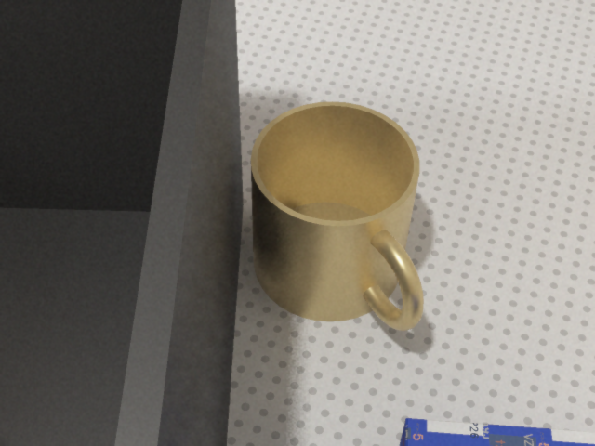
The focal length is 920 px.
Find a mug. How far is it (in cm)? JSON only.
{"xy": [336, 184], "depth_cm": 51.7}
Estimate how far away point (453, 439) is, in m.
0.403
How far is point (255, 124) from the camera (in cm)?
57.4
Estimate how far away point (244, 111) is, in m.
0.581
